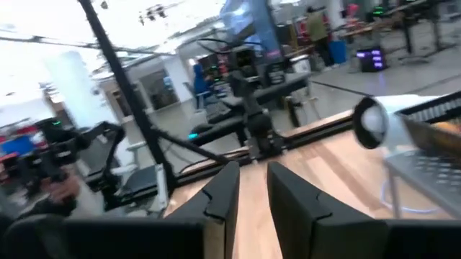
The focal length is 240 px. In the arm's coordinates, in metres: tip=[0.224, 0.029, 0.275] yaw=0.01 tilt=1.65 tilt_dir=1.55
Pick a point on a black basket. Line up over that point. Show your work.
Black basket: pixel (436, 140)
Spot straight below the gripper: below the picture
Offset right in the picture ≈ 0.197 m
Offset up in the picture ≈ 0.151 m
Picture right, in the arm's axes = (cos(yaw), sin(yaw)) = (cos(0.01), sin(0.01)) = (1.000, 0.010)
Picture up, in the arm's axes = (-sin(yaw), cos(yaw)) = (-0.010, 1.000)
Move = offset right · picture right + offset up · picture up = 0.197 · (1.000, 0.010) + 0.151 · (-0.010, 1.000) = (0.195, 0.153) m
Goal = tip + move = (0.224, 0.029) + (0.195, 0.153) = (0.419, 0.182) m
Distance to move = √(0.195² + 0.153²) = 0.248 m
Lined up before the move (within 0.02 m)? 0.248 ≥ 0.02, so no
